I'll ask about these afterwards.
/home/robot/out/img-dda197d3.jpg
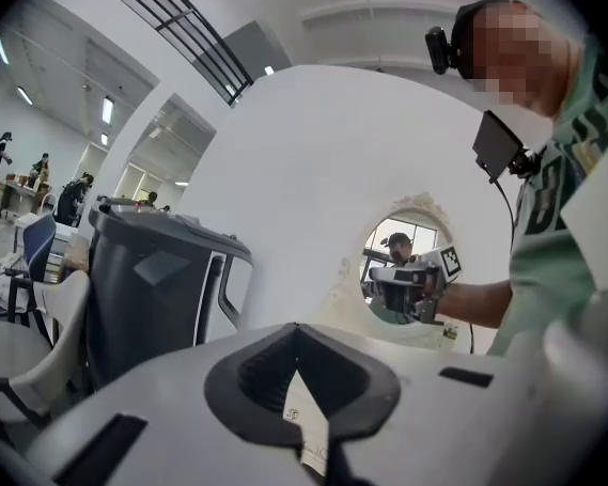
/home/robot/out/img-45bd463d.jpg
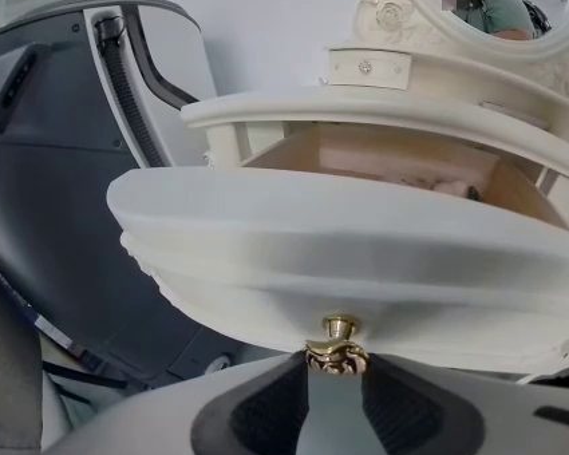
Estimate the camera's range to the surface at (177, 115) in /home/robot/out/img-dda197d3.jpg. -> 5.2ft or so.
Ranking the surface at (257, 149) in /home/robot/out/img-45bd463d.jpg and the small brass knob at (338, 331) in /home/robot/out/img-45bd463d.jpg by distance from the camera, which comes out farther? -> The surface at (257, 149) in /home/robot/out/img-45bd463d.jpg is further away.
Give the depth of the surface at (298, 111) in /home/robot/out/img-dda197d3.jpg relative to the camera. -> 4.2ft or so.
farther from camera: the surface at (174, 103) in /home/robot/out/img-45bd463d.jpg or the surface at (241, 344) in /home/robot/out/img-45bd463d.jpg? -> Looks like the surface at (241, 344) in /home/robot/out/img-45bd463d.jpg.
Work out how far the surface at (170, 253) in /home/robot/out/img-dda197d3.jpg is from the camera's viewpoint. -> About 1.2ft from the camera.
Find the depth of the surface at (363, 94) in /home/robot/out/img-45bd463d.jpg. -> I'd say 0.5ft.
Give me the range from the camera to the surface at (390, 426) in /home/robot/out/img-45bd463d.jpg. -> Its depth is about 0.2ft.
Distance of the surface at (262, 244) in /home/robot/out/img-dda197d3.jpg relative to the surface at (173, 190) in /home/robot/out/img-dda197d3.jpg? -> I get 18.5ft.
